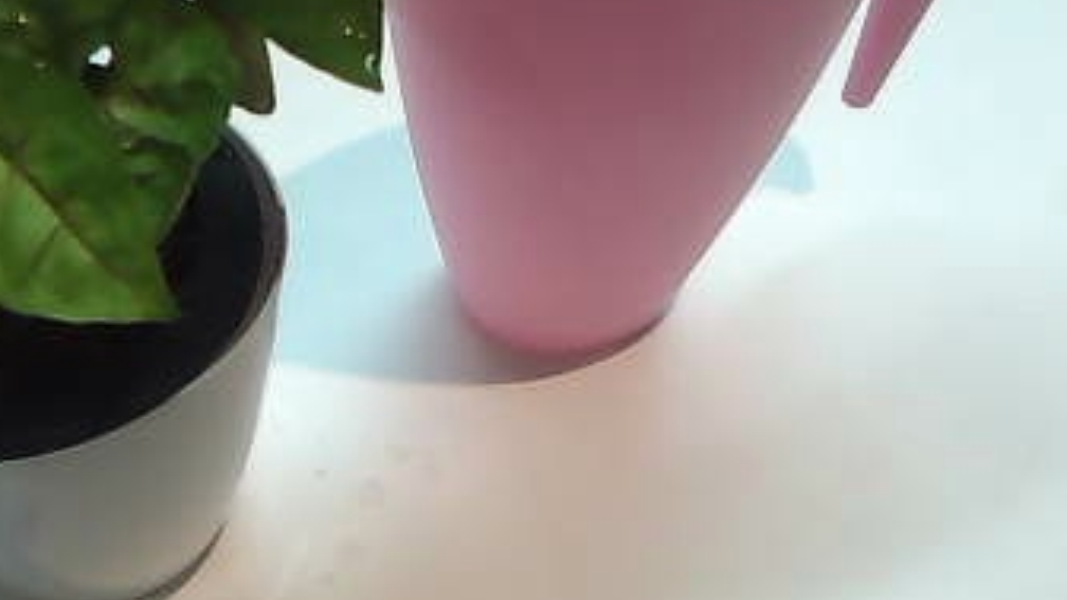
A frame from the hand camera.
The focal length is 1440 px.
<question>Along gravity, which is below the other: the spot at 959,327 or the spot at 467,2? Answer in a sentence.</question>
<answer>Of the spot at 959,327 and the spot at 467,2, the spot at 959,327 is lower.</answer>
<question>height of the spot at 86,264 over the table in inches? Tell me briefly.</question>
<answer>The spot at 86,264 is 8 in above the table.</answer>
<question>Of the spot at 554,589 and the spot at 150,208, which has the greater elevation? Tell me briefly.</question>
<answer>The one that's higher is the spot at 150,208.</answer>
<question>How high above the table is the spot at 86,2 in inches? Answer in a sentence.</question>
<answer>Measured up from the table, the spot at 86,2 is at 9 in.</answer>
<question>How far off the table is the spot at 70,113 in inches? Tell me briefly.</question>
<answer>The spot at 70,113 is 9 in above the table.</answer>
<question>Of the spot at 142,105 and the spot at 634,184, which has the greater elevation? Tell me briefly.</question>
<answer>The one that's higher is the spot at 142,105.</answer>
